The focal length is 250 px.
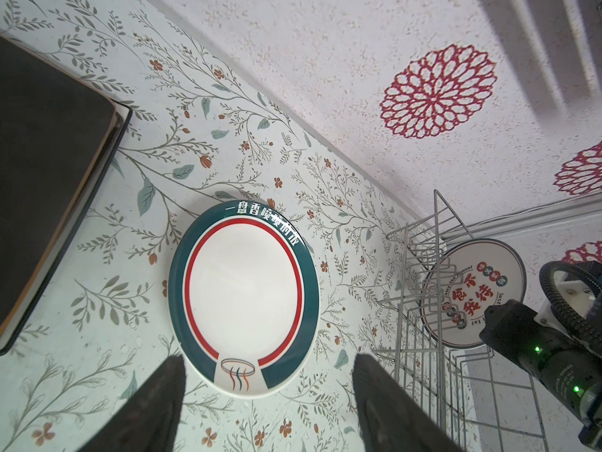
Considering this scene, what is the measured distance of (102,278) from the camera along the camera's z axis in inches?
7.99

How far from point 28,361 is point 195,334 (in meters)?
0.120

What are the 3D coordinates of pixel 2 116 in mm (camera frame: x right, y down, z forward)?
(-214, -74, 155)

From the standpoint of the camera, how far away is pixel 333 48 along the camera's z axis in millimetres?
412

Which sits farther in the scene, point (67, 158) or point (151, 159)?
point (151, 159)

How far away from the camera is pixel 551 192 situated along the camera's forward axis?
66.5cm

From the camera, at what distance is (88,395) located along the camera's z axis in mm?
178

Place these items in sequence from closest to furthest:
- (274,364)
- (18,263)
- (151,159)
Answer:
(18,263) < (151,159) < (274,364)

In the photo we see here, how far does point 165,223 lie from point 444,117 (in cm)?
52.0

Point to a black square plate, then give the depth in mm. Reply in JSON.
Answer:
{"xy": [7, 196], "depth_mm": 146}

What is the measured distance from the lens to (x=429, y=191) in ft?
2.285

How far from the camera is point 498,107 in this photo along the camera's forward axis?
1.605ft

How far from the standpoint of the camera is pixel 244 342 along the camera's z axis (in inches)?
11.11

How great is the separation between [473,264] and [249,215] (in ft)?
1.492

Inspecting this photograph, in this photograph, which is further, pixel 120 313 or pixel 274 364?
pixel 274 364

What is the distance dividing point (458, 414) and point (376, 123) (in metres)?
0.572

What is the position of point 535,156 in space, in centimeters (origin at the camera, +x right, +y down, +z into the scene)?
(46.7, -13.2, 57.5)

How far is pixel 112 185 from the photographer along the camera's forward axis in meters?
0.228
